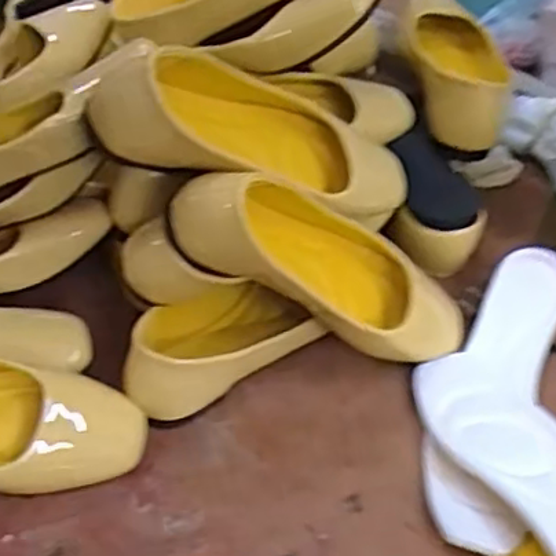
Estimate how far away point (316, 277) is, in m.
0.49
